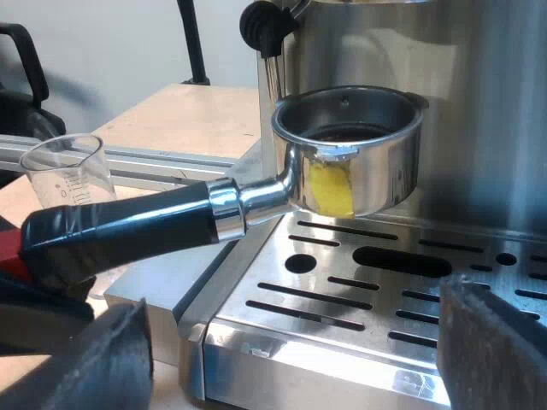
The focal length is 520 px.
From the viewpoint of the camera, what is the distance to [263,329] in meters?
0.270

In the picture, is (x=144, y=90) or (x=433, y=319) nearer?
(x=433, y=319)

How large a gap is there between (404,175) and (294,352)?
10.9cm

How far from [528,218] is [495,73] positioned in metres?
0.088

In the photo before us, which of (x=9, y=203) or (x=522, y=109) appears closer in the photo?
(x=522, y=109)

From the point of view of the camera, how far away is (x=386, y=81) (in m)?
0.295

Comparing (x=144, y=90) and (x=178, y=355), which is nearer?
(x=178, y=355)

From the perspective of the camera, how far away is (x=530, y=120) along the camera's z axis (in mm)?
276

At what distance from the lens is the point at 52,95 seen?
1.765m

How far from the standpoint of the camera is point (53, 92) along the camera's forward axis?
1759 millimetres

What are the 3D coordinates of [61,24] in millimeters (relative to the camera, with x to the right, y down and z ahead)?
(-661, -575, 1589)

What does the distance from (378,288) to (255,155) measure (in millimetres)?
201

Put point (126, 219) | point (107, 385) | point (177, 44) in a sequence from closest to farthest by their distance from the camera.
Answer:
1. point (107, 385)
2. point (126, 219)
3. point (177, 44)

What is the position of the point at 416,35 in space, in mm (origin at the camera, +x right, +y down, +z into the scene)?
(71, -94, 276)

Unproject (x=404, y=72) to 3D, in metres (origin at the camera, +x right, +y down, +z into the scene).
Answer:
(0.068, -0.078, 0.288)

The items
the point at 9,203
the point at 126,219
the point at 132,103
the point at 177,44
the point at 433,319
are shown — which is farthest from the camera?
the point at 132,103

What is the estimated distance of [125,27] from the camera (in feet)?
4.939

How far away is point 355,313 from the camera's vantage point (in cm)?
27.2

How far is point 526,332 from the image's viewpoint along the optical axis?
0.271ft

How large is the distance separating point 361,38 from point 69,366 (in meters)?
0.254

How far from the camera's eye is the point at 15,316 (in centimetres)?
19.4

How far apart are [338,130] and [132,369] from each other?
16.2 centimetres

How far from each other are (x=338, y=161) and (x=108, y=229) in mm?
89
